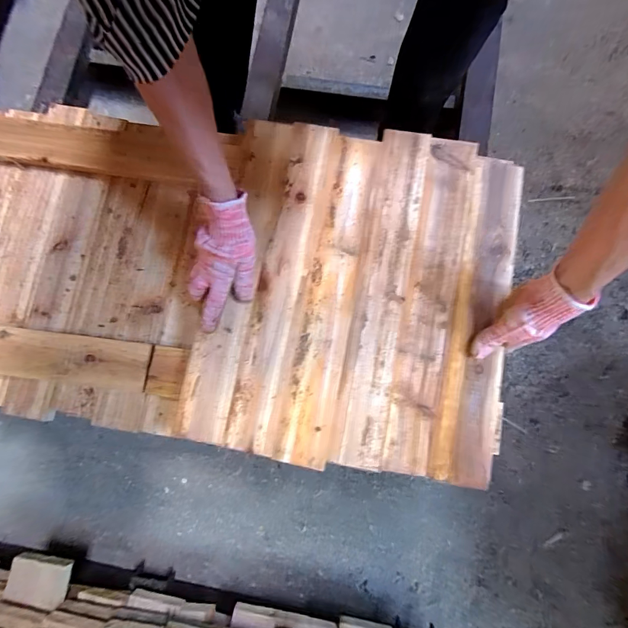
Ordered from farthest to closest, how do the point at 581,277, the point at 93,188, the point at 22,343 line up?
the point at 93,188 → the point at 22,343 → the point at 581,277

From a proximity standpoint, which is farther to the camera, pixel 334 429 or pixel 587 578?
pixel 587 578

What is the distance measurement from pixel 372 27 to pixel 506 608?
136.1cm

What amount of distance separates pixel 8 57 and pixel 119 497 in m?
1.156

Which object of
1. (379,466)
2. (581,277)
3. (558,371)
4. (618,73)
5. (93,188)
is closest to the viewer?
(581,277)

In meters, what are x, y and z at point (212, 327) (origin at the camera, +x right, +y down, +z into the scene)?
(-0.140, 0.018, 0.482)

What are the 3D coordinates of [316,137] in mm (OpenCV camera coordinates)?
(5, -275, 540)

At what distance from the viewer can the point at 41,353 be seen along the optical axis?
519 millimetres

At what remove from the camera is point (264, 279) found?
1.658ft

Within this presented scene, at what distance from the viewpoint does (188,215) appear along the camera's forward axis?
0.569m

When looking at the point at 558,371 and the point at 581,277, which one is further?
the point at 558,371

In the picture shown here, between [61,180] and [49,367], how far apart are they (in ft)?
1.035

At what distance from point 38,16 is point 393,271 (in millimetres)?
1217

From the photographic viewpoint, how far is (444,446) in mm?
453

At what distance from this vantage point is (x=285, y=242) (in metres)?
0.514

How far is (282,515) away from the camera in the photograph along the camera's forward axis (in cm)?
69.6

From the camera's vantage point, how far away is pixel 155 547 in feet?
2.265

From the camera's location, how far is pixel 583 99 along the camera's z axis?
2.749ft

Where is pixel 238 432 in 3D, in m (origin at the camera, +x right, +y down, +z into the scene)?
(-0.102, 0.162, 0.471)

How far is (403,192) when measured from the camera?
0.517m

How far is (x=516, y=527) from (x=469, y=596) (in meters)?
0.159

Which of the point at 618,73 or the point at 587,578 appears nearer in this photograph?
the point at 587,578

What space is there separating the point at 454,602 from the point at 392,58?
4.043 ft
